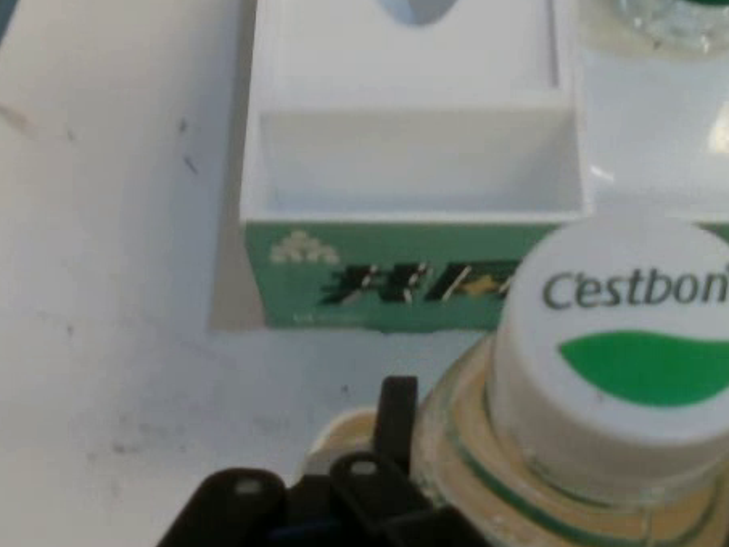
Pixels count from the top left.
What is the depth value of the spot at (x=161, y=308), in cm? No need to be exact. 37
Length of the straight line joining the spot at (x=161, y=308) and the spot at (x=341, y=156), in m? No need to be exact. 0.10
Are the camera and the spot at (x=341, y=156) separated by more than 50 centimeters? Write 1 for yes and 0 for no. 0
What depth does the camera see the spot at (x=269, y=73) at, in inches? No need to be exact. 13
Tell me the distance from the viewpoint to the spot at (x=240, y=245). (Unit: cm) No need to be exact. 39
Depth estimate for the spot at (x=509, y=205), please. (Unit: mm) 340
